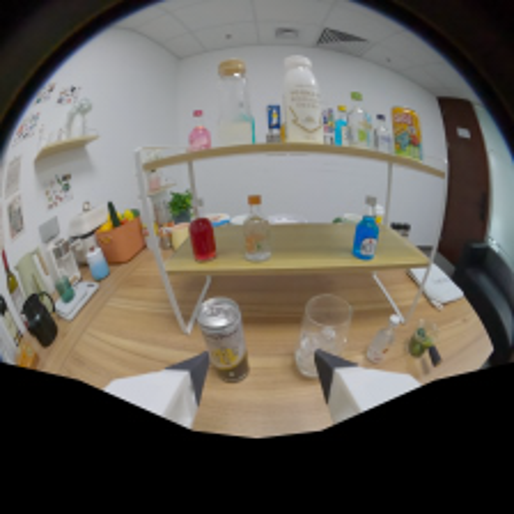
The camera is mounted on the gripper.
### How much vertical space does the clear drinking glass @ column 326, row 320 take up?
136 mm

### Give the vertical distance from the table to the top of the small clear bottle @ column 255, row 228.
237 mm

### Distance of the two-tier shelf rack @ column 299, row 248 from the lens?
336 mm

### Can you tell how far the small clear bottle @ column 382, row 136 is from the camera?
272 mm

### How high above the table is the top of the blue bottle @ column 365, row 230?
251 mm

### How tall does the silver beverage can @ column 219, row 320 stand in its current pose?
144 mm

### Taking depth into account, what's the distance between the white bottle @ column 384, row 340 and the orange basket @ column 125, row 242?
828 mm

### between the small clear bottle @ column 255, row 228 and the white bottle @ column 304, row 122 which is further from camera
The small clear bottle

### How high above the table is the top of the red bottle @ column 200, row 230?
223 mm

